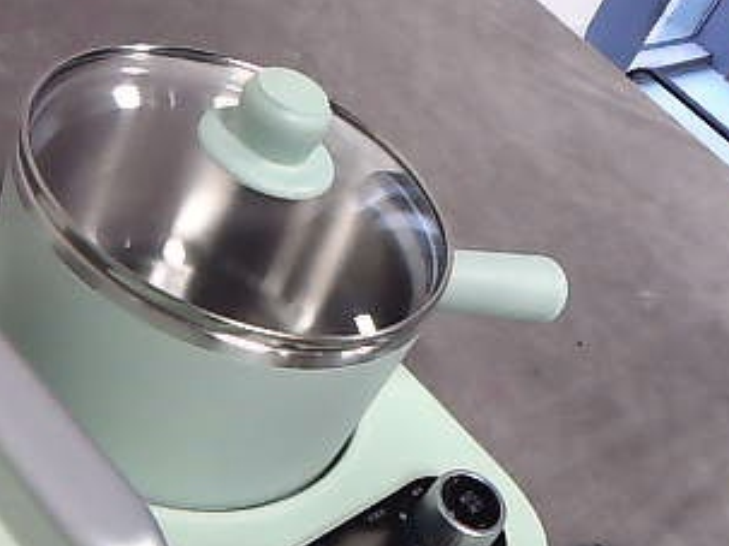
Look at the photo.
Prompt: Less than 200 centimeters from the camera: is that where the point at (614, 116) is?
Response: Yes

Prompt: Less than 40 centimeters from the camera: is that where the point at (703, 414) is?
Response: No

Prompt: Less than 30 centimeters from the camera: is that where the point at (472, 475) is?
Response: No

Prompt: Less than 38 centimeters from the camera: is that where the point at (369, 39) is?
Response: No

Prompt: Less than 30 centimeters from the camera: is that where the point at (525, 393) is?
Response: No

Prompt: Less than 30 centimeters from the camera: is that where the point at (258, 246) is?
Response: No

